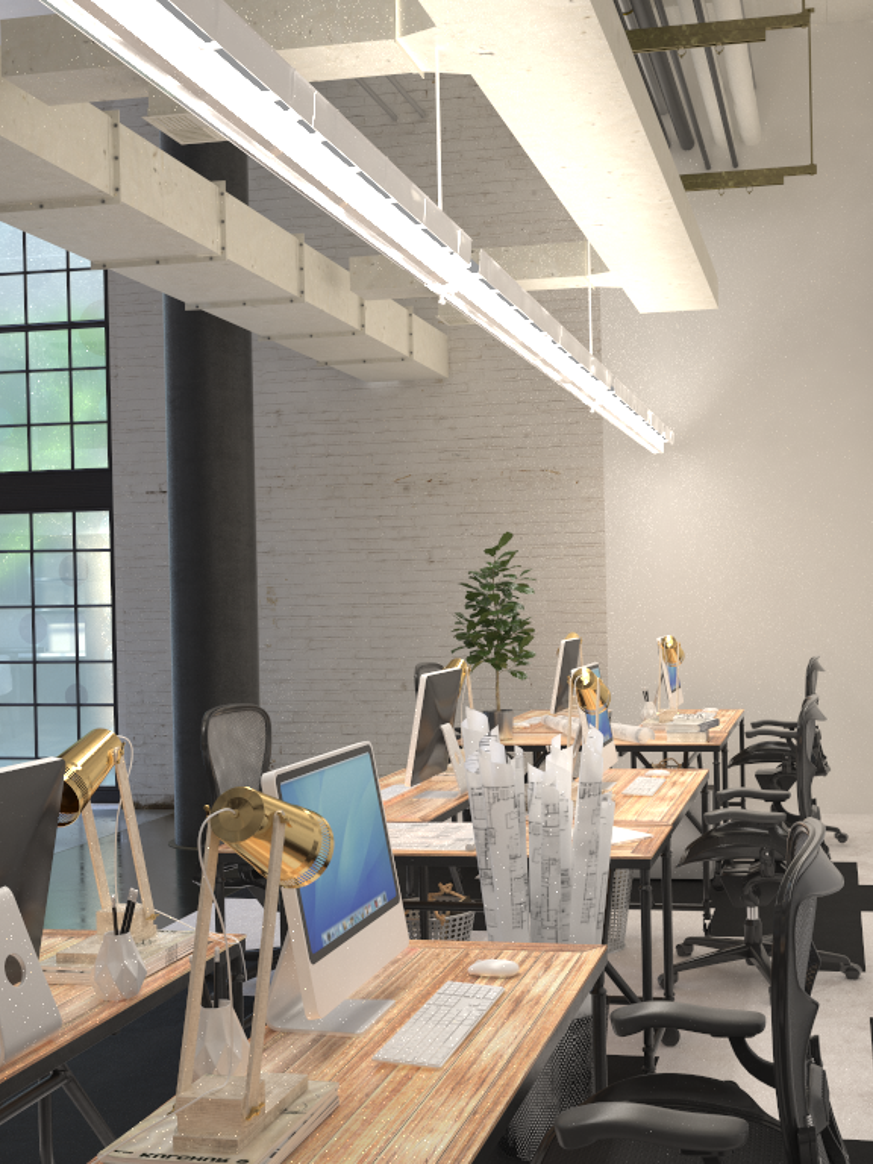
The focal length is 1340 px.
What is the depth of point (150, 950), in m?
2.847
